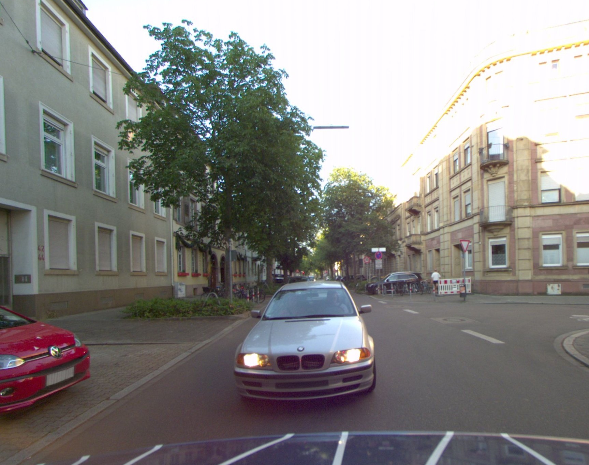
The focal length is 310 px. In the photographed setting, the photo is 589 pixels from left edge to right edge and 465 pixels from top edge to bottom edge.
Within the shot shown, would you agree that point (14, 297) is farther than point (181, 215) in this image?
No

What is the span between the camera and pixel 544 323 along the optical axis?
26.9 ft

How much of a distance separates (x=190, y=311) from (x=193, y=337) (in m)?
3.15

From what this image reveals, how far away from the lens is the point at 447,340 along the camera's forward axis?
21.7ft

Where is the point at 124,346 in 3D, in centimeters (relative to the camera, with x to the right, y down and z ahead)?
(-406, 286, 813)

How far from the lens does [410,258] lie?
108 ft

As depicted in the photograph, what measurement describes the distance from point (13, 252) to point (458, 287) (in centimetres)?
2023

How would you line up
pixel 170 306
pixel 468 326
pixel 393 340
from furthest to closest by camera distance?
pixel 170 306, pixel 468 326, pixel 393 340

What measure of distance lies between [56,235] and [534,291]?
73.4ft

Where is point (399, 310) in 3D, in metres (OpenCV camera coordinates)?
(4.79, 3.46, 12.94)

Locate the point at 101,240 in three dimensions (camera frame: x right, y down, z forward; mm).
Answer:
(-8333, 504, 15629)

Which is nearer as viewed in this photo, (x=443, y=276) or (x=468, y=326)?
(x=468, y=326)

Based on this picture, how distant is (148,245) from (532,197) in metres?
21.8

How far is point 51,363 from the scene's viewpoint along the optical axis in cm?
416

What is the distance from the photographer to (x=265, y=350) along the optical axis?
368 cm

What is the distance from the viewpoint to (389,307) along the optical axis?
1448 centimetres

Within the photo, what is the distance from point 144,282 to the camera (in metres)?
18.4

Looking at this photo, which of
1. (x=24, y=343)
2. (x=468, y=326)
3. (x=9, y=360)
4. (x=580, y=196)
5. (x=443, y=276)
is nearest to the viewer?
(x=9, y=360)

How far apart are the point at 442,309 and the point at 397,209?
2619 centimetres

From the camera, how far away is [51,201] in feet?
42.7

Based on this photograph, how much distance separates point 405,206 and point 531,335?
29.0 meters

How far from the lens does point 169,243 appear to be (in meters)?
21.8

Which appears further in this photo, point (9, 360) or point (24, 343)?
point (24, 343)
